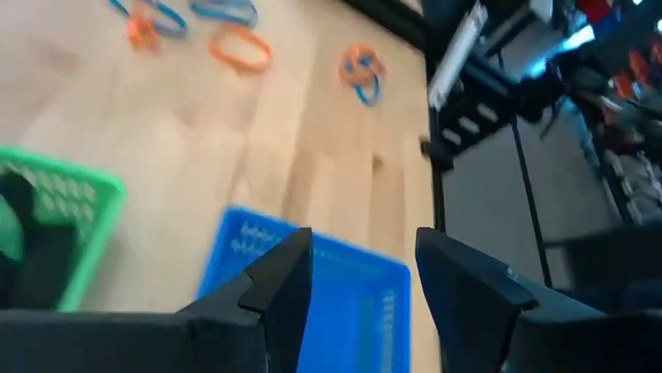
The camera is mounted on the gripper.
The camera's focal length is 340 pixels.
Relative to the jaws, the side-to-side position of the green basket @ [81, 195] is 157 millimetres to the left.
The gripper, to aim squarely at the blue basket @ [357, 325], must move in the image down.
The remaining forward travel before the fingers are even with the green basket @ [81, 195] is 83 millimetres.
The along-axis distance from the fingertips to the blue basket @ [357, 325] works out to 131 millimetres.
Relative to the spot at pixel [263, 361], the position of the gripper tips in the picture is higher.
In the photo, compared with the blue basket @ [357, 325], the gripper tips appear higher.
